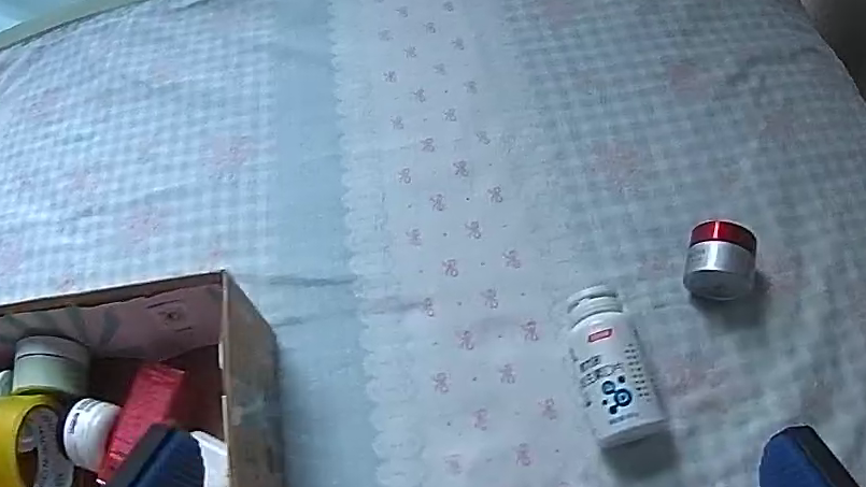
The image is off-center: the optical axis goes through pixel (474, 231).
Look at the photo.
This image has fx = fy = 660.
Give the white pill bottle's coordinates in the camera frame, in centimetres, with axes x right, y down, z forward. -> 8.6, 8.9, 39.8
Identify the yellow tape roll and give its position relative to the camera as x, y, z in centimetres, using the axes x right, y down, z forward. -> -31.8, 12.3, 36.6
